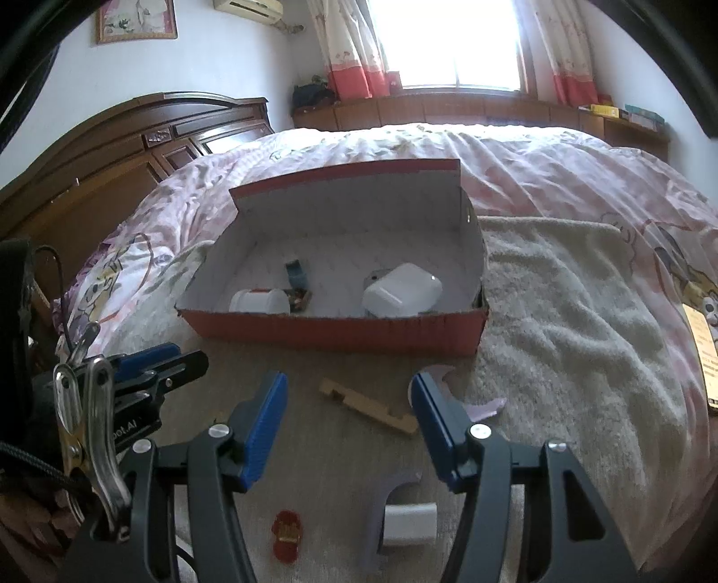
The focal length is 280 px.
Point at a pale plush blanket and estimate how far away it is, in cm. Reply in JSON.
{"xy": [561, 305], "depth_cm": 19.3}
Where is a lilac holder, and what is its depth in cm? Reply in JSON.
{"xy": [374, 515], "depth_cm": 13.4}
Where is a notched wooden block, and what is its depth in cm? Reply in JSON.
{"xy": [370, 406], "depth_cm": 17.5}
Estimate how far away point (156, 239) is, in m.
0.504
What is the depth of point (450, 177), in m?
0.237
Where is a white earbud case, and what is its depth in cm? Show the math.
Position in the image: (402, 292)
Endpoints: (362, 295), (442, 285)
Apparent size = √((442 - 362)² + (295 - 285)²) = 81 px
Real size ≈ 5.9 cm
Distance = focal length · real size / apparent size = 280 · 5.9 / 81 = 20.4 cm
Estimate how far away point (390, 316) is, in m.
0.185
